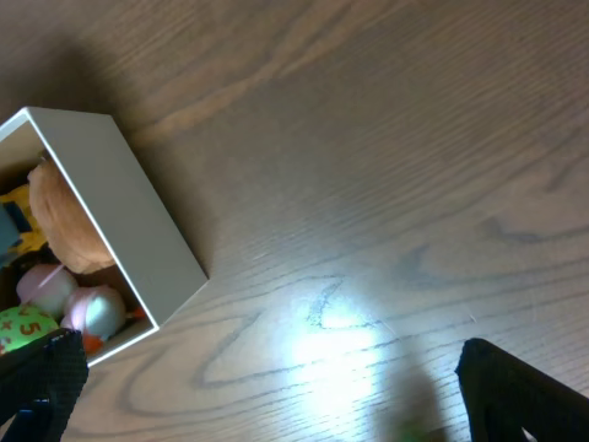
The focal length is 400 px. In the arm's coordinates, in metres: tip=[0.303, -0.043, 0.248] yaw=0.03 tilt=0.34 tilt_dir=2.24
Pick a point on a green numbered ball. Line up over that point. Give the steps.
Green numbered ball: pixel (22, 324)
Spot straight below the gripper: (332, 212)
Gap right in the image ≈ -0.254 m
Gap up in the image ≈ -0.093 m
Image right, in the arm's axes = (cos(yaw), sin(yaw)) = (cos(0.03), sin(0.03)) = (1.000, 0.030)
Image up, in the arm's axes = (-sin(yaw), cos(yaw)) = (-0.030, 1.000)
Move = gap right × image right + gap up × image up = -0.254 × (1.000, 0.030) + (-0.093) × (-0.030, 1.000) = (-0.251, -0.101) m
Goal = tip + move = (0.303, -0.043) + (-0.251, -0.101) = (0.052, -0.144) m
Length of the move = √((-0.251)² + (-0.101)²) = 0.271 m
Lined up before the move (within 0.02 m)? 0.271 ≥ 0.02, so no
